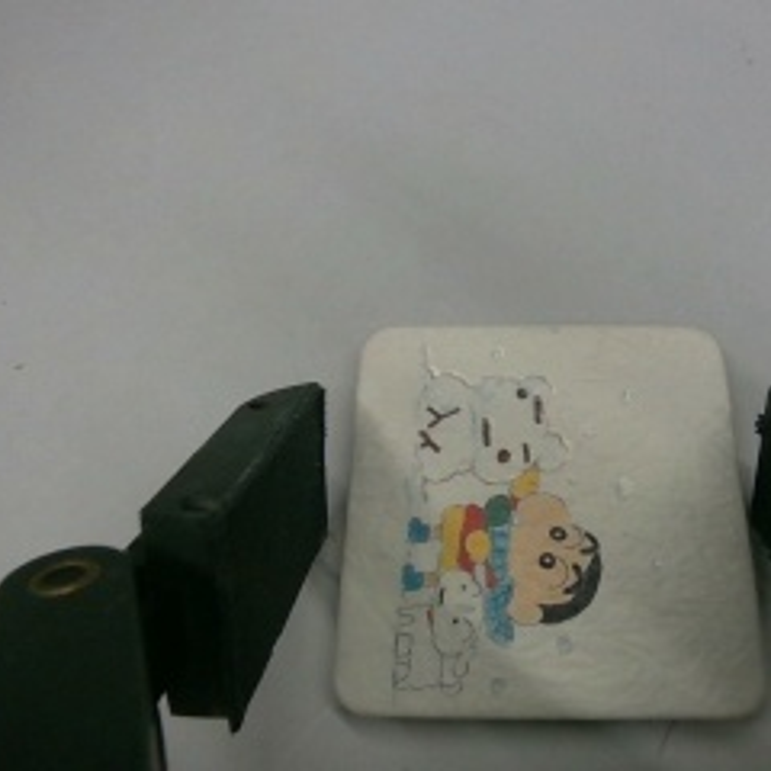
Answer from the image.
Find the true width of the white cartoon coaster. In cm, please. No need to be exact. Leave out the unit.
Answer: 5
